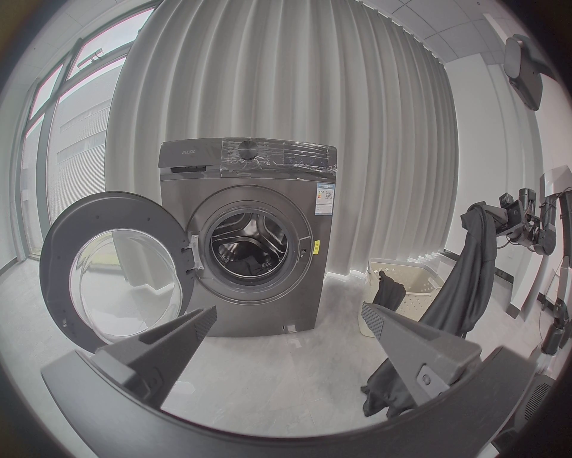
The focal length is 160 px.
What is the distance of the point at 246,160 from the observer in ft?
1.405

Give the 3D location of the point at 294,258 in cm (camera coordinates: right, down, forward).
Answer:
(3.2, 11.2, 56.7)

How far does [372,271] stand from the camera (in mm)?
647

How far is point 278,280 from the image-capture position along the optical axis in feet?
1.907

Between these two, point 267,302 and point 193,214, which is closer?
point 193,214

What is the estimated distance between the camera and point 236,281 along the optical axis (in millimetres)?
579

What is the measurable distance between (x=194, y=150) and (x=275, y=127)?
0.586 metres

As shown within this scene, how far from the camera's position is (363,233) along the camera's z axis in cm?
116.0

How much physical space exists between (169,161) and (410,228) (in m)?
1.858

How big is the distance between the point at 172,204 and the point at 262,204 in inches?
11.64

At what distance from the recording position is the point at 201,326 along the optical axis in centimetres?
7.9

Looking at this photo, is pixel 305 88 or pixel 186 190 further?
pixel 305 88

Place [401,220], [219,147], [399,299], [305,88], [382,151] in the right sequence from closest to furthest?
[219,147] → [399,299] → [305,88] → [382,151] → [401,220]

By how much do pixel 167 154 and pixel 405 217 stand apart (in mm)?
1673

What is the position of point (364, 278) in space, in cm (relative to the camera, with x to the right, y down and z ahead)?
(66.9, 42.2, 119.8)

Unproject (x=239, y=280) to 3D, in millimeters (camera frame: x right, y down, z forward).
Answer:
(-189, 209, 599)

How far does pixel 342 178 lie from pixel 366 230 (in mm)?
454

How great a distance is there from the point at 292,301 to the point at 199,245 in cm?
42.6

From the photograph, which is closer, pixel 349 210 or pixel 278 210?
pixel 278 210

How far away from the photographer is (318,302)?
0.649 metres

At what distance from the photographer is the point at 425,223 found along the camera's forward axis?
1310 millimetres

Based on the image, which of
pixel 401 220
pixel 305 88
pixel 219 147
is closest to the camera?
pixel 219 147

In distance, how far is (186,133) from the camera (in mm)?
684
